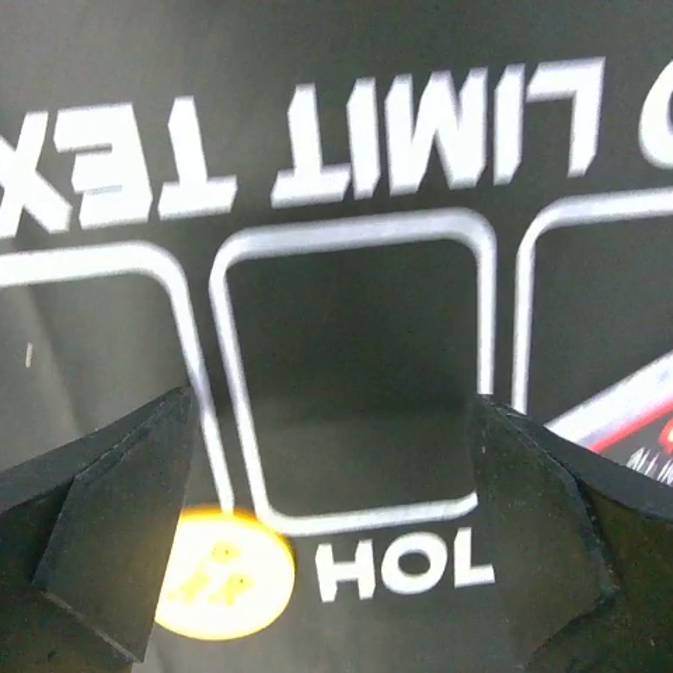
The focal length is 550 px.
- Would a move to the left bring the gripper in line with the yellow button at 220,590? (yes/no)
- Yes
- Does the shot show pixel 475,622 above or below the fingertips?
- Below
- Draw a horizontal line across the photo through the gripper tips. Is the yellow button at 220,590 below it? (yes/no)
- Yes
